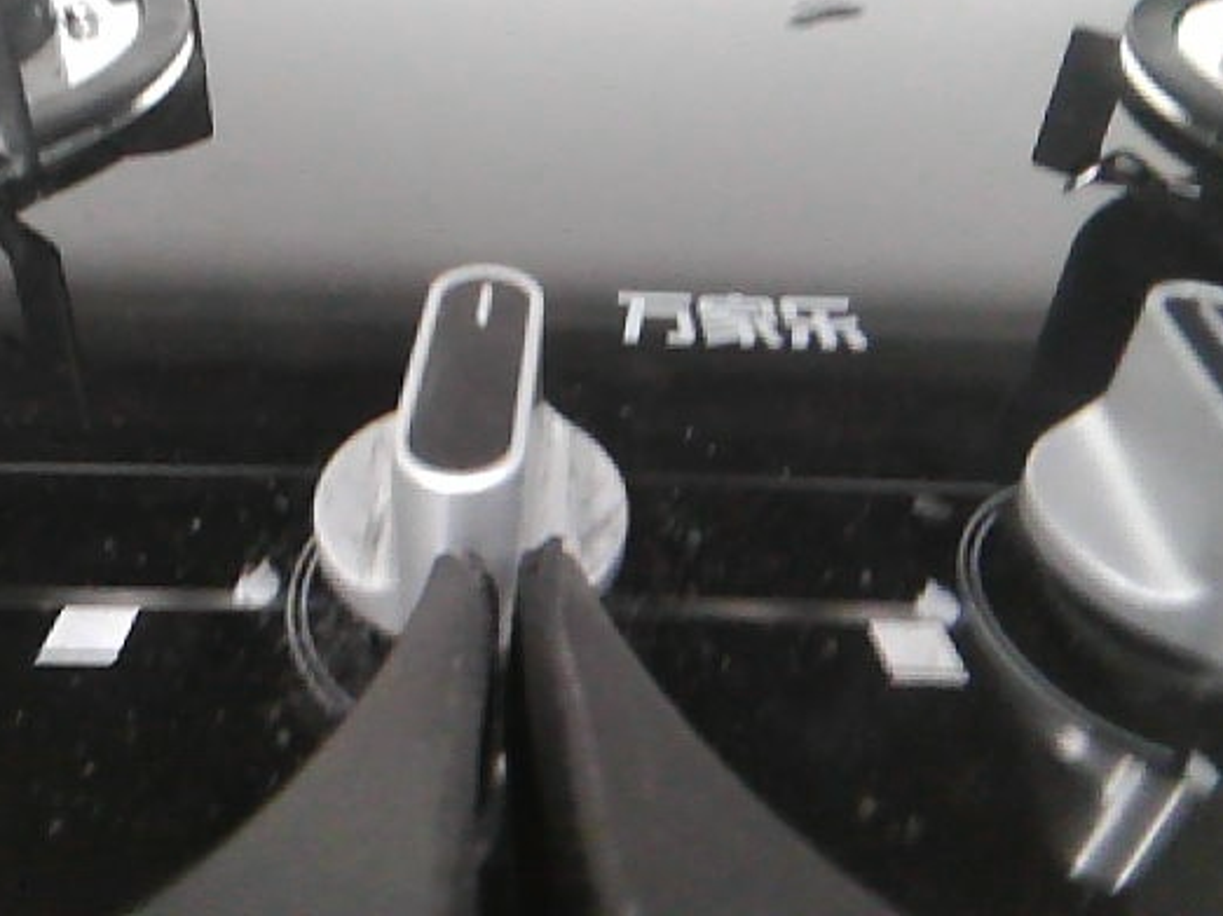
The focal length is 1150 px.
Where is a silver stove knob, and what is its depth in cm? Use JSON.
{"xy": [476, 472], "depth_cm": 12.9}
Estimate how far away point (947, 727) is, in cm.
15.5
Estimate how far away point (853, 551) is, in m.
0.180
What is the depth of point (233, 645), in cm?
16.2
